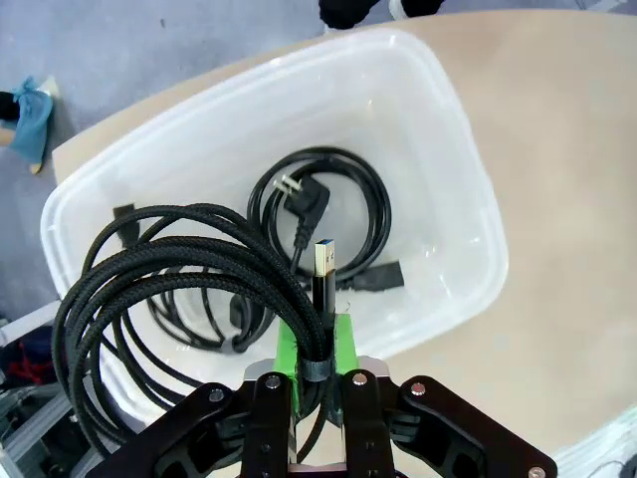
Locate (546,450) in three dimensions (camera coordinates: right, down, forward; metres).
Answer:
(0.340, 0.304, 0.394)

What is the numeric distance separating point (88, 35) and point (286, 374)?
1.682 meters

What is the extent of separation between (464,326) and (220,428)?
1.081 feet

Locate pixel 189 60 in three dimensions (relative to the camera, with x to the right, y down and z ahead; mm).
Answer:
(-466, -676, 1142)

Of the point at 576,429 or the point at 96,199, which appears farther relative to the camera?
the point at 576,429

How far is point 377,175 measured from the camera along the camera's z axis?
1.024 feet

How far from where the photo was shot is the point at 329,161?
0.307 meters

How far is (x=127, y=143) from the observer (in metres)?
0.226

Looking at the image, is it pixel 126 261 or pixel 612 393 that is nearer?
pixel 126 261

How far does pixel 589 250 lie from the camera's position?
34.8cm

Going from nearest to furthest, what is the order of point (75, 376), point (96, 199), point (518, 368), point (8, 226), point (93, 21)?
point (75, 376), point (96, 199), point (518, 368), point (93, 21), point (8, 226)

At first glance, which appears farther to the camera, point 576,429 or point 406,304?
point 576,429

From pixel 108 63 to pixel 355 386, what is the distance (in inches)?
60.78

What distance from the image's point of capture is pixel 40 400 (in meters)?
1.159

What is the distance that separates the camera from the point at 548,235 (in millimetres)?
346

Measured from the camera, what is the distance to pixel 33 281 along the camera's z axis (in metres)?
1.286

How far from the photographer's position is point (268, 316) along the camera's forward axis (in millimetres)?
297

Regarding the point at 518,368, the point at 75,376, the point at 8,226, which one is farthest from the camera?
the point at 8,226

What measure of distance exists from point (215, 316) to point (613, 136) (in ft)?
1.682

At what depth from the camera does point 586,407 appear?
1.253ft

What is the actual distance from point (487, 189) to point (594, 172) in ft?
0.806

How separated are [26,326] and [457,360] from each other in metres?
1.322

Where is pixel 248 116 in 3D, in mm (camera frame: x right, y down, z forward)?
(-57, -107, 282)
